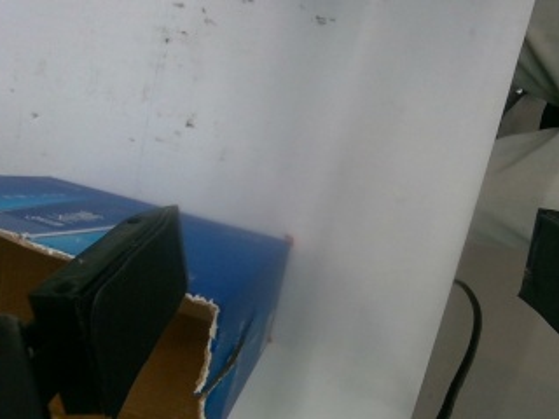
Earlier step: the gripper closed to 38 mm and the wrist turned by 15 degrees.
Checking: how far is the torn cardboard box @ (238,269) from pixel (353,187)? Tell me briefly. My estimate is 5.3 inches.
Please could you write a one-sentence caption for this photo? A blue cardboard box with ragged edges sits on a marked white surface, with black gripper fingers in view.
The torn cardboard box @ (238,269) vs pixel (462,222), which is nearer the lens? Tell me briefly. That's the torn cardboard box @ (238,269).
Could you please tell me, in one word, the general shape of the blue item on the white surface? Rectangular
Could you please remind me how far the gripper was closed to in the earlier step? 38 mm
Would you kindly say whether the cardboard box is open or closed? Open, with torn edges
